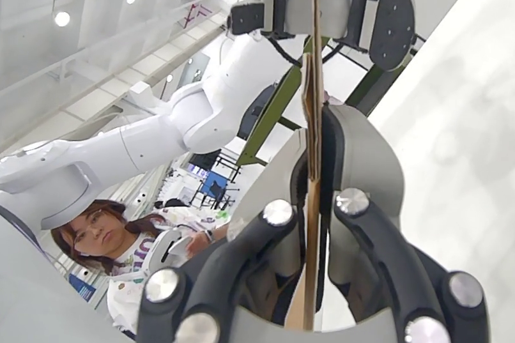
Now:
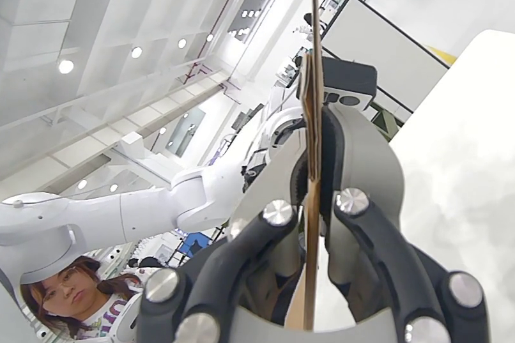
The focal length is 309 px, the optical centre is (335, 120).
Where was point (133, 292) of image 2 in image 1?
[159, 230]
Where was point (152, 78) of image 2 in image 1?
[151, 24]
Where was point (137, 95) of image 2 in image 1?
[138, 43]
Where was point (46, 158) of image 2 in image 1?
[60, 113]
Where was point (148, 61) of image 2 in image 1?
[144, 6]
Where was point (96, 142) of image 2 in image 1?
[106, 94]
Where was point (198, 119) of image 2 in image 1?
[203, 64]
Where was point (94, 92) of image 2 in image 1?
[96, 43]
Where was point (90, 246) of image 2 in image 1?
[104, 182]
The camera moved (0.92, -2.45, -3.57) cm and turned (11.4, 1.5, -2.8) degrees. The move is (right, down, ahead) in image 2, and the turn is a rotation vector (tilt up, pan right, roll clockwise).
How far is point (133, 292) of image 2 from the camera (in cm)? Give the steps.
Match in image 1: (159, 230)
Lens distortion: too large to triangulate
Estimated depth ≈ 91.6 cm
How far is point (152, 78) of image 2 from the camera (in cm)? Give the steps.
Match in image 1: (151, 24)
Lens distortion: too large to triangulate
Estimated depth ≈ 586.8 cm
